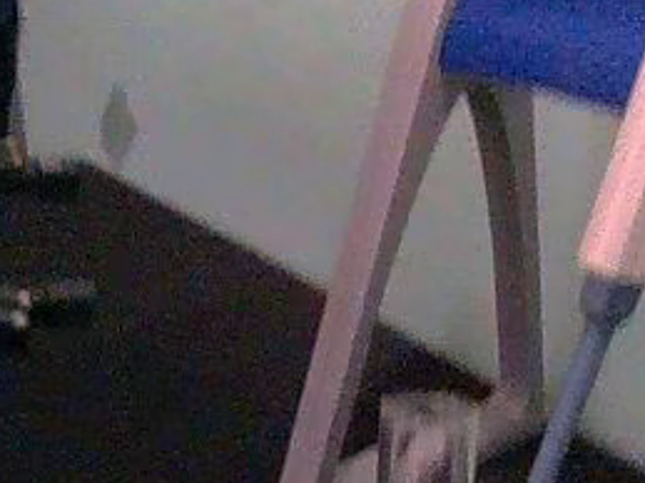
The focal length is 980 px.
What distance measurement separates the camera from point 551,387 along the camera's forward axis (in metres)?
0.520

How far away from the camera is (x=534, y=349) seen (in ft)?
1.614

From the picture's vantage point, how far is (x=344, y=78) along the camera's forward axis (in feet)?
2.035

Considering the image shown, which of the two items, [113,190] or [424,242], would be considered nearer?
[424,242]

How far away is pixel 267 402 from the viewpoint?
0.533m

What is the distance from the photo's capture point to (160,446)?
0.488 metres

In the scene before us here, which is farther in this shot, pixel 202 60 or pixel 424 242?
pixel 202 60

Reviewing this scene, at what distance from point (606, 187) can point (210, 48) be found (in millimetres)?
491

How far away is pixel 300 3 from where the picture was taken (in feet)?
2.098

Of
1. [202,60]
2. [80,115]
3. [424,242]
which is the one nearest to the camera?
[424,242]

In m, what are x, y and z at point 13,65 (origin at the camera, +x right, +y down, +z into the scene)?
(-0.315, -0.180, 1.009)

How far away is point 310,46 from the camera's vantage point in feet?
2.104

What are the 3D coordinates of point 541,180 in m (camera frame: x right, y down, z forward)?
(0.115, -0.032, 0.515)

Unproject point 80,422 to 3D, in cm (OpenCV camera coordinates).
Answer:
(-12.4, 9.3, 50.7)

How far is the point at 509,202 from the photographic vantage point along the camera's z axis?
1.468 feet

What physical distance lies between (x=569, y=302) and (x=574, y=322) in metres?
0.011

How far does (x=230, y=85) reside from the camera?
0.720 meters

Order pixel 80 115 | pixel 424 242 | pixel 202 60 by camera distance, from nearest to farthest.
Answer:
pixel 424 242 → pixel 202 60 → pixel 80 115

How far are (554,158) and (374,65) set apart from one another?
0.141m

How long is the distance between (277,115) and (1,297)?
345 mm

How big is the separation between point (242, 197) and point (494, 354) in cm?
25.5

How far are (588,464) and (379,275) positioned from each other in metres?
0.171
